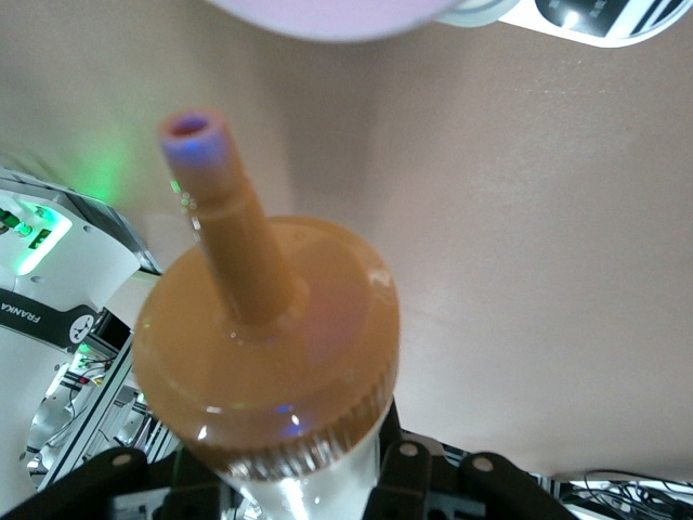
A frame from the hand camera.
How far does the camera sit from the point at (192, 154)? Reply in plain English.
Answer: Close to 0.064 m.
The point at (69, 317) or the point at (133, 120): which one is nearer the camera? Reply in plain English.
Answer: It looks like the point at (133, 120) is nearer.
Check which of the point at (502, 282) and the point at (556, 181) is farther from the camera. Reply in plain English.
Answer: My answer is the point at (502, 282).
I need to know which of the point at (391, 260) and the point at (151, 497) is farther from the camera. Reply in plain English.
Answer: It's the point at (391, 260).
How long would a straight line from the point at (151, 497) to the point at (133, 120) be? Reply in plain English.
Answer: About 0.296 m.
